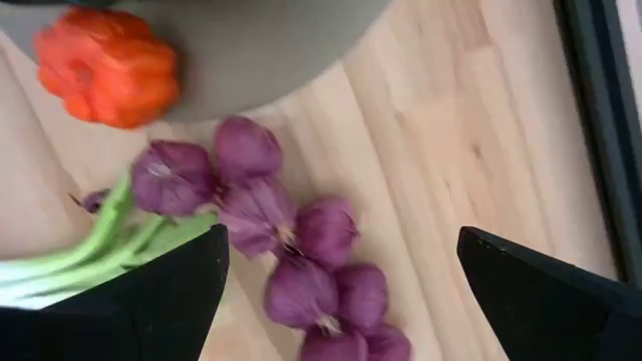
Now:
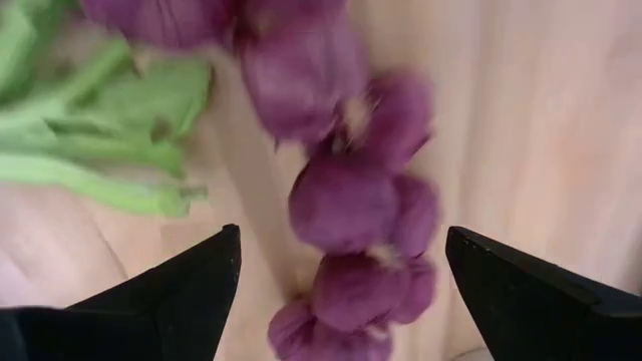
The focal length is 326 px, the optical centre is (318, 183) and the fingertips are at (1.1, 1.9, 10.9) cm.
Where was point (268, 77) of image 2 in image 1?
[229, 220]
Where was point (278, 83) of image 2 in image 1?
[236, 222]
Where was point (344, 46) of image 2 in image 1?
[263, 196]
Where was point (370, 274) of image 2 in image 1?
[324, 342]
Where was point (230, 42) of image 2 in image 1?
[218, 200]
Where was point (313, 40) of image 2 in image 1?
[247, 195]
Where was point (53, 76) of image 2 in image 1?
[126, 235]
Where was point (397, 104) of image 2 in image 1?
[318, 219]
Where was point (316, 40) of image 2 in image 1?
[251, 196]
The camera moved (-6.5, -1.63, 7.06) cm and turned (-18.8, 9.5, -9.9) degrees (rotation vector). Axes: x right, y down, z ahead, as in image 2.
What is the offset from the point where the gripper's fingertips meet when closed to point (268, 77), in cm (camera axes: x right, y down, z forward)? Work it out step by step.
Match in image 1: (229, 220)
Lens distortion: small
Corrected for the turn = (229, 220) rotated by (18.8, -9.5, 9.9) degrees = (168, 88)
Disparity in x = 168 - 268 = -100 px
Pixels from centre = 168 - 318 = -150 px
Depth = (focal length * move right - pixels from centre * move ahead) / disparity = (326 * (-6.5) - (-150) * 7.06) / (-100) = (-2119 - (-1059)) / (-100) = -1060 / (-100) = 10.6 cm
Right of the camera = (x - centre x) * depth / focal length = (268 - 318) * 10.6 / 326 = -1.6 cm
Down from the camera = (y - centre y) * depth / focal length = (77 - 183) * 10.6 / 326 = -3.4 cm
From the fingertips = (right, down, depth) - fingertips = (-1.6, -3.4, 10.6) - (1.1, 1.9, 10.9) = (-2.7, -5.3, -0.3) cm
Between the fingers? no
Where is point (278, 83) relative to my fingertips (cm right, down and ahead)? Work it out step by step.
Match in image 1: (236, 222)
Lens distortion: small
Corrected for the turn = (236, 222) rotated by (18.8, -9.5, 9.9) degrees = (176, 92)
Disparity in x = 176 - 278 = -102 px
Pixels from centre = 176 - 318 = -142 px
Depth = (focal length * move right - pixels from centre * move ahead) / disparity = (326 * (-6.5) - (-142) * 7.06) / (-102) = (-2119 - (-1002.52)) / (-102) = -1116.48 / (-102) = 10.9 cm
Right of the camera = (x - centre x) * depth / focal length = (278 - 318) * 10.9 / 326 = -1.3 cm
Down from the camera = (y - centre y) * depth / focal length = (83 - 183) * 10.9 / 326 = -3.3 cm
From the fingertips = (right, down, depth) - fingertips = (-1.3, -3.3, 10.9) - (1.1, 1.9, 10.9) = (-2.4, -5.2, 0.0) cm
Between the fingers? no
